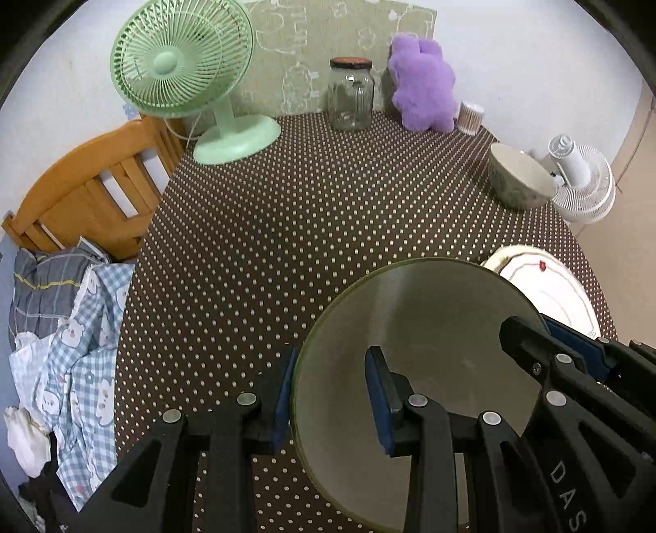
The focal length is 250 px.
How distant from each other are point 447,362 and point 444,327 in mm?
23

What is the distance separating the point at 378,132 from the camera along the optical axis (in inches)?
15.75

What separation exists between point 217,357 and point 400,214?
256 millimetres

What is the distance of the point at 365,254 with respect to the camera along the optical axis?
261mm

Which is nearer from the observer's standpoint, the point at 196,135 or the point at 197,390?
the point at 197,390

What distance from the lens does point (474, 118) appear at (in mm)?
385

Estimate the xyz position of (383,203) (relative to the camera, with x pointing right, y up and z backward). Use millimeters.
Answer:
(67, 103, -301)

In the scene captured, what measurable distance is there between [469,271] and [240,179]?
33.7 centimetres

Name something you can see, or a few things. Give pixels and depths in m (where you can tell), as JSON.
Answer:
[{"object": "white patterned plate", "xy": [545, 287], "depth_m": 0.200}, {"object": "wooden chair", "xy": [90, 193]}, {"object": "large grey-green plate", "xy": [422, 328], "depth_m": 0.130}, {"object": "speckled bowl", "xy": [518, 176]}]

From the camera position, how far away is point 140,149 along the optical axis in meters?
0.391

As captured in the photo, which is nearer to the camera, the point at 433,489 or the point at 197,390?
the point at 433,489

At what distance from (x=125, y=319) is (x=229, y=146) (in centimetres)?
31.7

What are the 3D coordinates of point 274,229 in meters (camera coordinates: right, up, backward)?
(-0.065, 0.065, -0.282)

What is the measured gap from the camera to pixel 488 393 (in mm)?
112

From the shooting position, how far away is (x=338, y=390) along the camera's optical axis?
0.114 meters

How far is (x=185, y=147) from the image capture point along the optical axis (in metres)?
0.435

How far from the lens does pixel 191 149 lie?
1.326 feet

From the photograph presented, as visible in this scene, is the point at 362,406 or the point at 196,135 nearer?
the point at 362,406
